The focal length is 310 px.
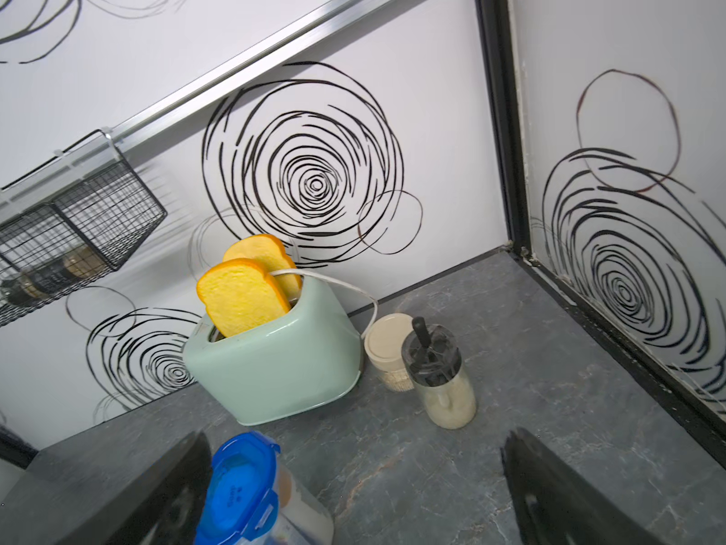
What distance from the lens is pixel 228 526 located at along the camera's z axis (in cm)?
23.6

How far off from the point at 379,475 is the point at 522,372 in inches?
8.39

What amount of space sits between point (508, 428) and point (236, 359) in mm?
338

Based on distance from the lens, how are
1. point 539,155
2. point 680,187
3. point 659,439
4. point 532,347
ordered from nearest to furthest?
point 680,187 → point 659,439 → point 532,347 → point 539,155

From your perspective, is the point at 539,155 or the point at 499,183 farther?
the point at 499,183

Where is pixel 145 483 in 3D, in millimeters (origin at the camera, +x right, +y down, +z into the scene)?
(-51, 46, 71)

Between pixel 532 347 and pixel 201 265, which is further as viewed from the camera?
pixel 201 265

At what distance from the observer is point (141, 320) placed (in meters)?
0.605

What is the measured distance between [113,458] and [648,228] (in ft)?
2.945

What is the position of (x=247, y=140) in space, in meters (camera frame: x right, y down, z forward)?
(-0.177, -0.189, 0.465)

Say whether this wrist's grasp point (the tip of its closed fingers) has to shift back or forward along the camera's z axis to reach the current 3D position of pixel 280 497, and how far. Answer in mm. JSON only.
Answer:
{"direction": "forward", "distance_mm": 169}

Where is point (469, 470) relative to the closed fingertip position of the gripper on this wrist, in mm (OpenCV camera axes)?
(116, 149, 237)

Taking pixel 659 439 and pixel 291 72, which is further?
pixel 291 72

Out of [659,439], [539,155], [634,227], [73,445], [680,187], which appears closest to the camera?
[680,187]

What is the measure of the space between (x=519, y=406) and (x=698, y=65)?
321mm

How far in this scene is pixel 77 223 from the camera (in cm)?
45.7

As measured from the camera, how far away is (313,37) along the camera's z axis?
38.0cm

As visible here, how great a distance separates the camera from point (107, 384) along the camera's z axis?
0.668 meters

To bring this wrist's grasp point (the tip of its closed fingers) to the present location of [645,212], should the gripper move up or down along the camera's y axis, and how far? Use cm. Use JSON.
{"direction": "up", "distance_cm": 10.7}

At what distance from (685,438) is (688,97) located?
10.81 inches

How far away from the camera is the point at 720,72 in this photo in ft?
0.688

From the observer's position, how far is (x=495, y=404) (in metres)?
0.371

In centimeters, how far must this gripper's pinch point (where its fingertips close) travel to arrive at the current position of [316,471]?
36.6

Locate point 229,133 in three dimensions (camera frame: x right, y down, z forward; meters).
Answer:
(-0.203, -0.197, 0.457)

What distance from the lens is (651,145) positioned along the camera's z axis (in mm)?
277

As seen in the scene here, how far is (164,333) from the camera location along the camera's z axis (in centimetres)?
62.5

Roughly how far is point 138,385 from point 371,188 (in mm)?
659
